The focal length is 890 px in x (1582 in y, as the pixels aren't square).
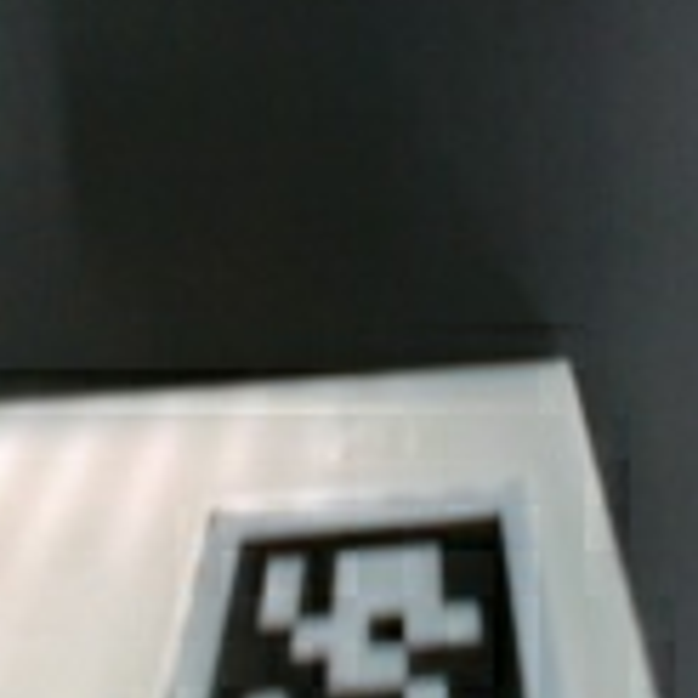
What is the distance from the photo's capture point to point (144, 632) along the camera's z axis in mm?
65

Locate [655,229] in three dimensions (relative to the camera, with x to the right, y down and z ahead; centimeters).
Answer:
(2.8, -0.6, 7.9)

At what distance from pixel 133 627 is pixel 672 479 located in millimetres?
50

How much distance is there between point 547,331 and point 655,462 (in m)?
0.013

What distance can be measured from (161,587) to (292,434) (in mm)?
15

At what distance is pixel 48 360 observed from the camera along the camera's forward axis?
0.279 feet

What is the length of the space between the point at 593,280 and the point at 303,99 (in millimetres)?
28

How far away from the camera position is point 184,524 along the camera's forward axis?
0.237 feet

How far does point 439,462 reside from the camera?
74 mm

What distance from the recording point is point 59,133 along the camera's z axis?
8.0 centimetres

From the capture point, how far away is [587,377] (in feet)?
0.270

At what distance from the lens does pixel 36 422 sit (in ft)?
0.276

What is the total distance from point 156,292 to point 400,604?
32 millimetres

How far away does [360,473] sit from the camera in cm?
7.4

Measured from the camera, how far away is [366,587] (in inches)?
2.53

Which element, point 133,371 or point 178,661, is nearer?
point 178,661

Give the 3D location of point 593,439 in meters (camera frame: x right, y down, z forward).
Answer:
(0.023, 0.005, 0.084)

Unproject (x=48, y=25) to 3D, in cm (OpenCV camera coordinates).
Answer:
(-2.5, -1.5, 7.8)

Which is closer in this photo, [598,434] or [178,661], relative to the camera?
[178,661]
